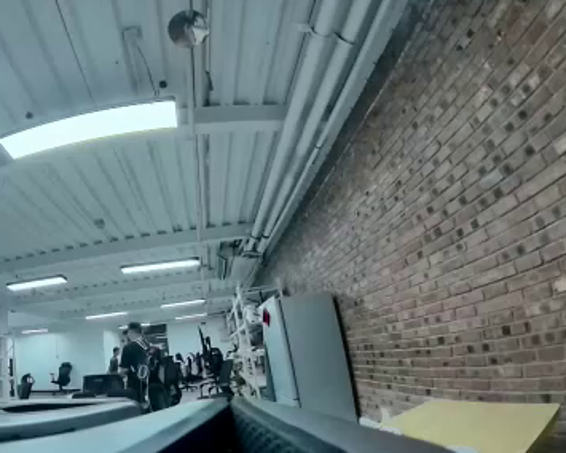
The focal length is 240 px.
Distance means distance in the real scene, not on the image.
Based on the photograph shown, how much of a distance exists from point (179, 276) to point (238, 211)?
1439 mm

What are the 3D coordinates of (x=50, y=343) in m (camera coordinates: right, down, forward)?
(-3.921, 1.852, 2.551)

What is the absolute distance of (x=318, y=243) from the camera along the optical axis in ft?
8.01

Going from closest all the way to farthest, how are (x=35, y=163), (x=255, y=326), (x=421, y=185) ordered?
(x=421, y=185)
(x=35, y=163)
(x=255, y=326)

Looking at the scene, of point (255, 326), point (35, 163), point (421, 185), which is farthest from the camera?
point (255, 326)

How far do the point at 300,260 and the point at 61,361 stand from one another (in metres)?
4.26

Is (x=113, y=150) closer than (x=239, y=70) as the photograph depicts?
No

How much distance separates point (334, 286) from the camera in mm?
2183

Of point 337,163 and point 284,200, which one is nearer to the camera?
point 337,163

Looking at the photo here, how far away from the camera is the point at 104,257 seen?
2.83 meters

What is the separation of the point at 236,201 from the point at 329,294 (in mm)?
1700

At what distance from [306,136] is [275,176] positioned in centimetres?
47.5

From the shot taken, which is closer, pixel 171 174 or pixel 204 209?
pixel 171 174

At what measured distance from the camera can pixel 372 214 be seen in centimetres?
168.3

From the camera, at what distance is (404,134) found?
135.2cm

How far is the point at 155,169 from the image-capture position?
2206mm

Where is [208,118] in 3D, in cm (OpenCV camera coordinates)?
(-52.7, -82.5, 172.9)

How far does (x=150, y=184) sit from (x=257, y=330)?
2231 millimetres

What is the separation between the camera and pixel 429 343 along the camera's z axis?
1.19 m

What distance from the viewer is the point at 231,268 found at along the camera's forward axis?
3.80 m

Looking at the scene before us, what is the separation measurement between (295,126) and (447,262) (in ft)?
4.22

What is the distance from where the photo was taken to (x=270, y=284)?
3971 mm

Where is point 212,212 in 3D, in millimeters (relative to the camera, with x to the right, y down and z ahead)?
(-928, -202, 3164)
